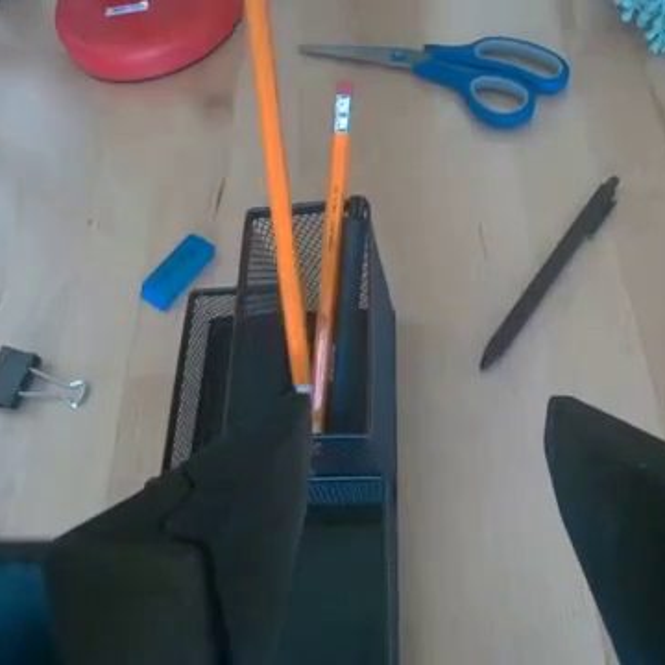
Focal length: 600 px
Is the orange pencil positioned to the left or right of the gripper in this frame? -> left
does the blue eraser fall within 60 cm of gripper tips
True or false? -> true
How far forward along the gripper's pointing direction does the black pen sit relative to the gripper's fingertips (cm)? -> around 23 cm
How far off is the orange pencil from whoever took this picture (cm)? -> around 25 cm
